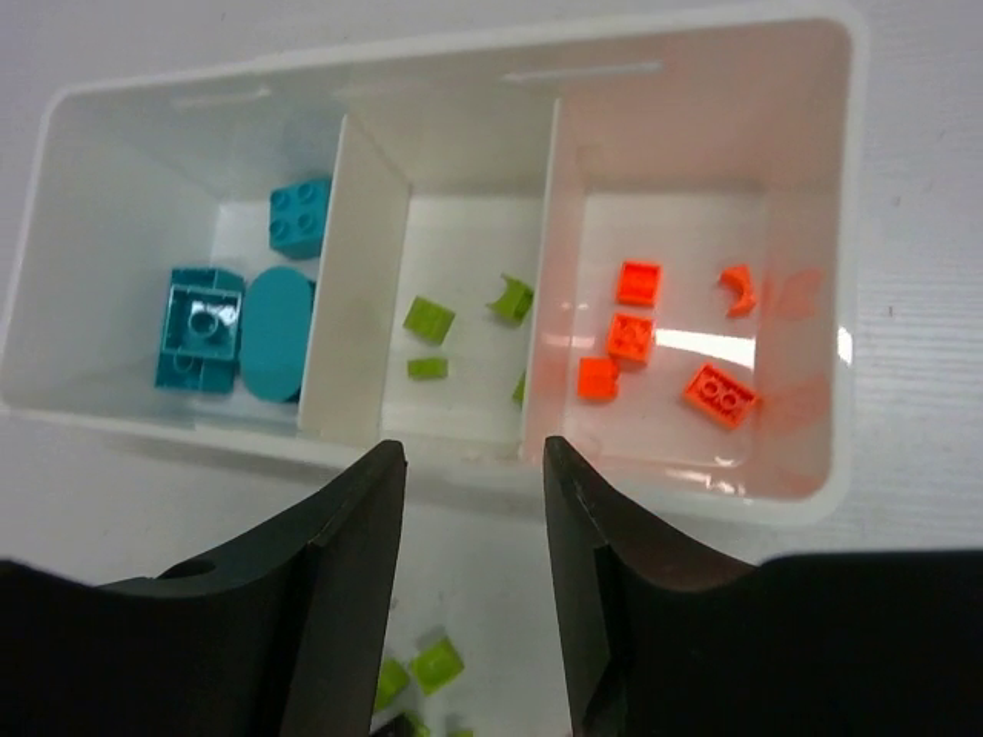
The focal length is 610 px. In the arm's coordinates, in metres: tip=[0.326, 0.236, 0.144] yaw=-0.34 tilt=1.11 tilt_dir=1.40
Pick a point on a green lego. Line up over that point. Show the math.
Green lego: at (427, 318)
Spot straight below the gripper: (505, 457)
Gap right in the image ≈ -0.058 m
Gap up in the image ≈ 0.066 m
Image right, in the arm's axes = (cos(yaw), sin(yaw)) = (cos(-0.34), sin(-0.34)) = (0.943, -0.333)
Image up, in the arm's axes = (-sin(yaw), cos(yaw)) = (0.333, 0.943)
Move = gap right * image right + gap up * image up = -0.058 * (0.943, -0.333) + 0.066 * (0.333, 0.943) = (-0.033, 0.082) m
Goal = tip + move = (0.326, 0.236) + (-0.033, 0.082) = (0.293, 0.318) m
Length of the move = sqrt((-0.033)^2 + 0.082^2) = 0.088 m
Already lined up (within 0.02 m)? 0.088 >= 0.02, so no
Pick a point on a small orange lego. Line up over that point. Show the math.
Small orange lego: at (630, 337)
Spot straight below the gripper: (505, 457)
Gap right in the image ≈ 0.029 m
Gap up in the image ≈ 0.050 m
Image right, in the arm's axes = (cos(yaw), sin(yaw)) = (cos(-0.34), sin(-0.34)) = (0.943, -0.333)
Image up, in the arm's axes = (-sin(yaw), cos(yaw)) = (0.333, 0.943)
Move = gap right * image right + gap up * image up = 0.029 * (0.943, -0.333) + 0.050 * (0.333, 0.943) = (0.044, 0.037) m
Goal = tip + move = (0.326, 0.236) + (0.044, 0.037) = (0.370, 0.273) m
Length of the move = sqrt(0.044^2 + 0.037^2) = 0.057 m
Already lined up (within 0.02 m)? 0.057 >= 0.02, so no
